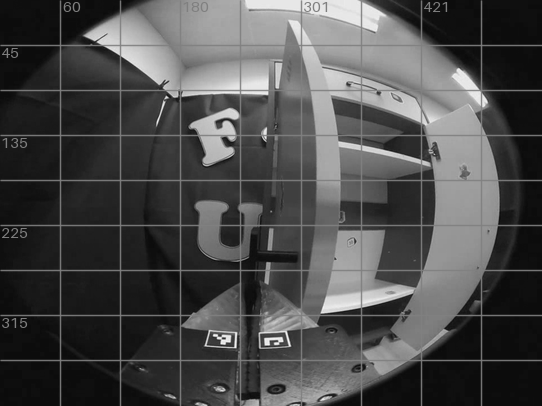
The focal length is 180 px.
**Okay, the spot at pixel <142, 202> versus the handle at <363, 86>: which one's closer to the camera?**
The handle at <363, 86> is closest.

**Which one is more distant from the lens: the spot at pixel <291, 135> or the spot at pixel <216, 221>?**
It's the spot at pixel <216, 221>.

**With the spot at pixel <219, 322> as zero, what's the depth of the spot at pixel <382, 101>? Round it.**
It's 10 inches farther away.

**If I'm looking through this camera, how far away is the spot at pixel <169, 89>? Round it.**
The spot at pixel <169, 89> sits about 27 inches away.

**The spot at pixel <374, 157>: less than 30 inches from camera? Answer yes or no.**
yes

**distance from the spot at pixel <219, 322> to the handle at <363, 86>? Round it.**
approx 23 inches

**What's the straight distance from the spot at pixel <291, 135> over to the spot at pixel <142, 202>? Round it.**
Looks like 28 inches.

